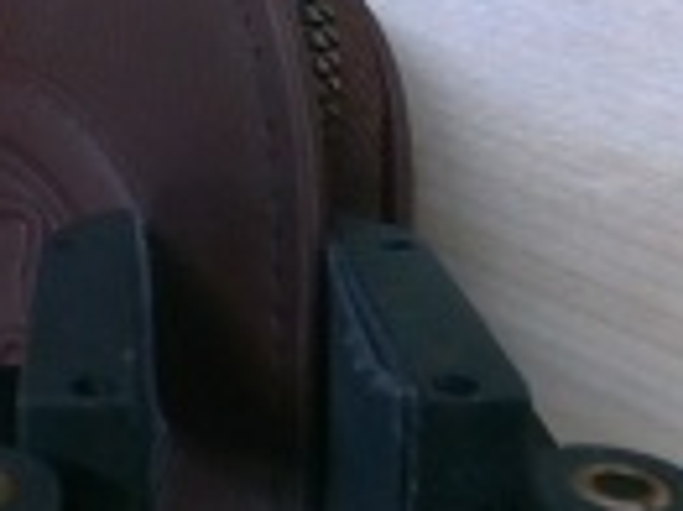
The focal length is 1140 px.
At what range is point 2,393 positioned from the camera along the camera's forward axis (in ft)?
0.278

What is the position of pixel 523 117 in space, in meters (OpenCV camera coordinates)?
(0.020, -0.016, 0.137)

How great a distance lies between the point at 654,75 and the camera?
134 mm

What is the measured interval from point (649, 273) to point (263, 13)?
0.062 metres

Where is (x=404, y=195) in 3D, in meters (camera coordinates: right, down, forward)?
(0.007, -0.007, 0.135)

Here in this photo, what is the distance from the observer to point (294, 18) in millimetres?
96

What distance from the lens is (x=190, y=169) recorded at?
96 mm

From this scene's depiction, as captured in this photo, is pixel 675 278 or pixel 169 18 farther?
pixel 675 278

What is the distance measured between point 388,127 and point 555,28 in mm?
25

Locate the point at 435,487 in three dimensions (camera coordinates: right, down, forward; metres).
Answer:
(0.006, 0.015, 0.076)

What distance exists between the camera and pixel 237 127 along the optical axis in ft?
0.311

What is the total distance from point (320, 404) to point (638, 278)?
0.056m

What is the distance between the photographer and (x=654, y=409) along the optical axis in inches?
5.37

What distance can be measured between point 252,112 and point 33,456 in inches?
1.42

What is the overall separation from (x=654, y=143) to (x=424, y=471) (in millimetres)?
71

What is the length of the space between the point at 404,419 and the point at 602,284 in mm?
67

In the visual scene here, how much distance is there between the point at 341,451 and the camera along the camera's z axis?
88 mm

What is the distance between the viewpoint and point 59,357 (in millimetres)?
77

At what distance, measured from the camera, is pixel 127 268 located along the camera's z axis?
89mm
